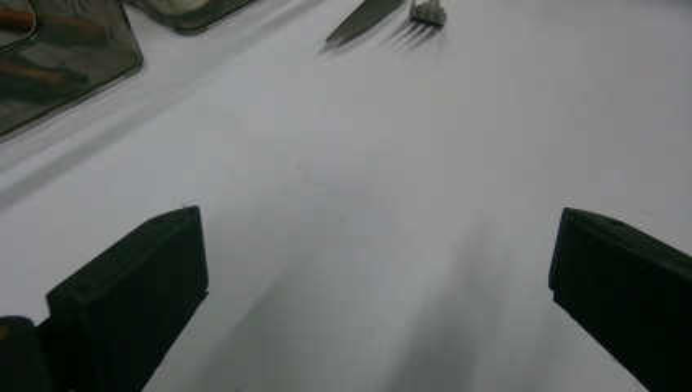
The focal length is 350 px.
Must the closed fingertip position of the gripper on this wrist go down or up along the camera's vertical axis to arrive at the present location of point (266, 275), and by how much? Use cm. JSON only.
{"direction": "down", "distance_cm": 2.0}

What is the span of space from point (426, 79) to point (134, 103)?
0.146 m

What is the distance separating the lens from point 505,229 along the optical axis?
0.139 metres

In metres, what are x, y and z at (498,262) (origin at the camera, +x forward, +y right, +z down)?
(0.130, 0.057, 0.025)

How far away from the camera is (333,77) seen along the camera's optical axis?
18.5 cm

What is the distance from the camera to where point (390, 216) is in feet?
0.452

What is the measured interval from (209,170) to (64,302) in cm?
9.5

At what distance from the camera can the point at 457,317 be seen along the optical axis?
11.7cm

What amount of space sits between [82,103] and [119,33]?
1.42 inches

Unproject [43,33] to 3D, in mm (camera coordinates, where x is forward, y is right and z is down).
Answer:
(135, -116, -62)

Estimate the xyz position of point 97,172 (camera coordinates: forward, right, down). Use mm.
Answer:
(138, -97, -9)

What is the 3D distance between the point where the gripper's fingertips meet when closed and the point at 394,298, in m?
0.029

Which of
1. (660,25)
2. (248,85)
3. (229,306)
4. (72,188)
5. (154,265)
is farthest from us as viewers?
(660,25)

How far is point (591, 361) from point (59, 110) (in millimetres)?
227

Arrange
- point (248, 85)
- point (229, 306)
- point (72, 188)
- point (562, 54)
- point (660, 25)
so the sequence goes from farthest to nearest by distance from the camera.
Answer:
1. point (660, 25)
2. point (562, 54)
3. point (248, 85)
4. point (72, 188)
5. point (229, 306)

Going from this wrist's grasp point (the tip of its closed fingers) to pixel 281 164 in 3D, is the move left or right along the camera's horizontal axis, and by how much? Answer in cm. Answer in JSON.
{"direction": "left", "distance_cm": 3.7}

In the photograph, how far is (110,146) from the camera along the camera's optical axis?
0.146 m

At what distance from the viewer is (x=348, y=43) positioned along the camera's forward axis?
205 millimetres

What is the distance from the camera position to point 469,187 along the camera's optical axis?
0.491ft

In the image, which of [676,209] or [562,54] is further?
[562,54]

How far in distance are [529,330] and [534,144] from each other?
9.2 cm

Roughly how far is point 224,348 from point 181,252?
0.044 metres

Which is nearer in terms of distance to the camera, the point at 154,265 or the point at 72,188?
the point at 154,265

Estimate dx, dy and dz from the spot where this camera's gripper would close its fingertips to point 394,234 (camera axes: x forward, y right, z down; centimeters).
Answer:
(2.1, 0.8, 0.8)

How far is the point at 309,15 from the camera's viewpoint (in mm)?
219

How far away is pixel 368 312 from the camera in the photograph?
0.377 feet
